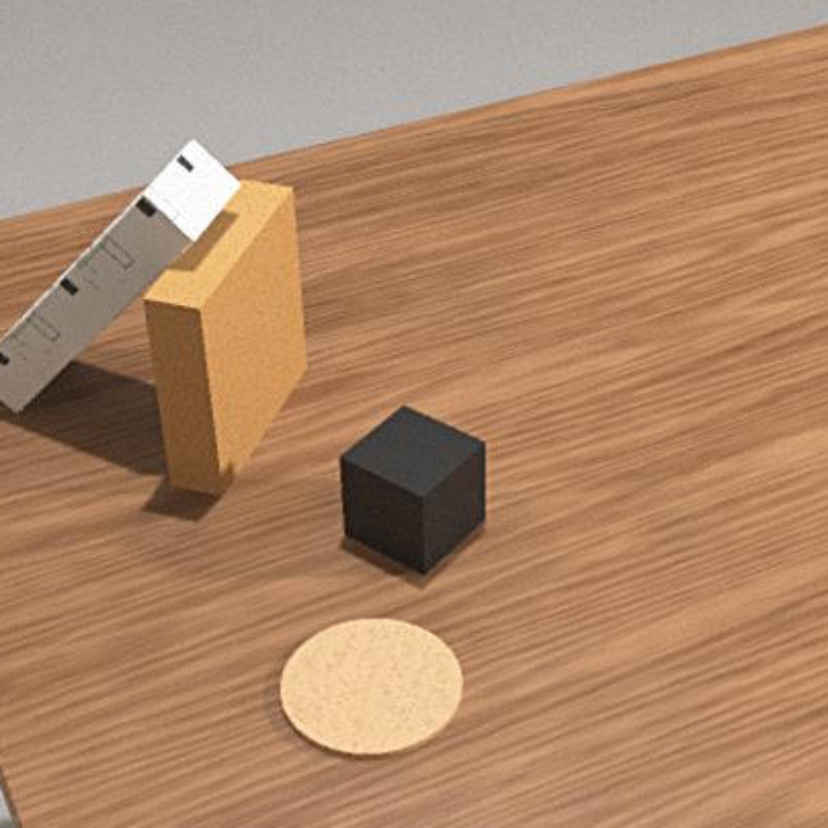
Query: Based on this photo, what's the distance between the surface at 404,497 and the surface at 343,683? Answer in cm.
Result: 10.2
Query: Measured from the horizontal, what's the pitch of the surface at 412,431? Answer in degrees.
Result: 0
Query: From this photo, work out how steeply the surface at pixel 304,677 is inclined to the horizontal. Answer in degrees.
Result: 0
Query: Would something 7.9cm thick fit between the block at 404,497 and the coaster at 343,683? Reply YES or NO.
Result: NO
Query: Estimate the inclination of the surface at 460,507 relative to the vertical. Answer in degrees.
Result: 0
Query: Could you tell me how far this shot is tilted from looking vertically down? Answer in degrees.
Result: 52
